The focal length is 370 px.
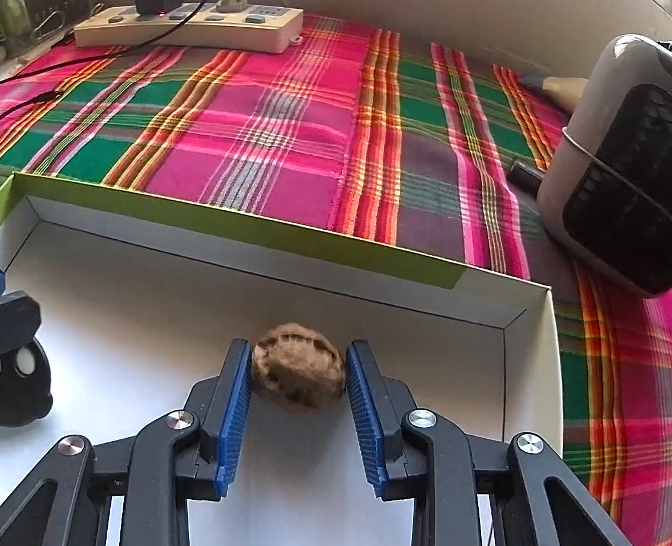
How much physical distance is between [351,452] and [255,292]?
0.233 ft

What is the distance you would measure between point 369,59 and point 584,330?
10.87 inches

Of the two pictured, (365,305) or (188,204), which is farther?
(365,305)

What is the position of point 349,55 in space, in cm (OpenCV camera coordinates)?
(1.6, -19.5, 28.8)

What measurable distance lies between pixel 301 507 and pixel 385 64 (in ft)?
1.068

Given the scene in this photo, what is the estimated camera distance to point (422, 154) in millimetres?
212

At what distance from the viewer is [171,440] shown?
0.068 metres

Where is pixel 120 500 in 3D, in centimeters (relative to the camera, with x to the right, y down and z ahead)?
(-6.9, 7.8, 8.9)

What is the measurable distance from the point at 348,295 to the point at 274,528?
0.091 m

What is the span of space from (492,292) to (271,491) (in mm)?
103

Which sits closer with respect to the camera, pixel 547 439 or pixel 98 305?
pixel 547 439

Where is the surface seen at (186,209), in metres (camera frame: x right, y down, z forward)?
(-0.053, -0.022, 0.121)

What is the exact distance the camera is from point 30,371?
0.091m

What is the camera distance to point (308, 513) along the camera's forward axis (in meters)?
0.100

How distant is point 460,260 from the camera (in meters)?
0.170

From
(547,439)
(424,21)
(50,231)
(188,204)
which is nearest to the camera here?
(547,439)

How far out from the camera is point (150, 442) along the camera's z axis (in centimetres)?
6.6

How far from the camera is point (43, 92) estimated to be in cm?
21.5

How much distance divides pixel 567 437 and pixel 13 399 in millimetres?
220

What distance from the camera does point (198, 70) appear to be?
24.0cm

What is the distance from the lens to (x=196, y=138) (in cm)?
19.1

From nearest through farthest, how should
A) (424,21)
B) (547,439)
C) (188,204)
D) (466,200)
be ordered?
(547,439), (188,204), (466,200), (424,21)

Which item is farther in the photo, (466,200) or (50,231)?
(466,200)
